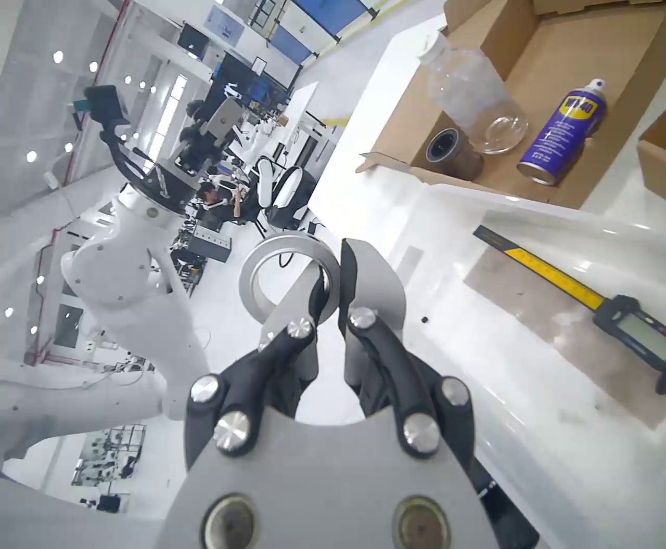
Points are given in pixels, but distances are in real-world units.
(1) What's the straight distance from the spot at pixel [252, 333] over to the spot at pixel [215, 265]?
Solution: Roughly 3.41 m.
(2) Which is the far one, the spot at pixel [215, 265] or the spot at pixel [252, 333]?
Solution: That would be the spot at pixel [215, 265].
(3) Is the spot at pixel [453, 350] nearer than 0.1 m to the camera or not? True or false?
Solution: False
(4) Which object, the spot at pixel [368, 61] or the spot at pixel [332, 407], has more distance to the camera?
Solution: the spot at pixel [368, 61]
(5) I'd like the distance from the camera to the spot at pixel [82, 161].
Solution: It's about 4.66 m away.
